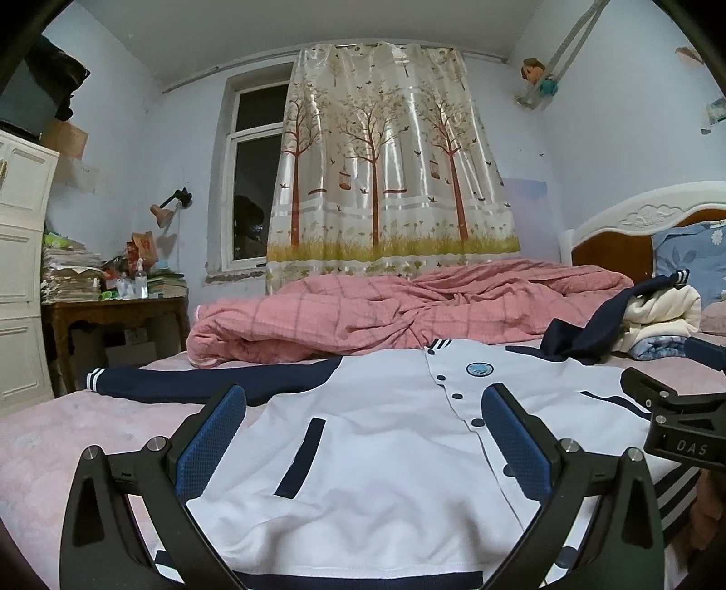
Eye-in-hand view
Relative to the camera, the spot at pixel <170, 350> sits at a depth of 1.38 metres.
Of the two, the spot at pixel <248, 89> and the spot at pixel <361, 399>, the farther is the spot at pixel <248, 89>.
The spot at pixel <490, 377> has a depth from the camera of 0.49 metres.
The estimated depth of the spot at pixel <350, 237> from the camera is 1.43 metres.
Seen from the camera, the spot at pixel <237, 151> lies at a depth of 1.62 metres.
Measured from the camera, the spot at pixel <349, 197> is 1.42 metres away.
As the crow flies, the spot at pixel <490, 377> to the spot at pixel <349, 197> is 1.22 metres.
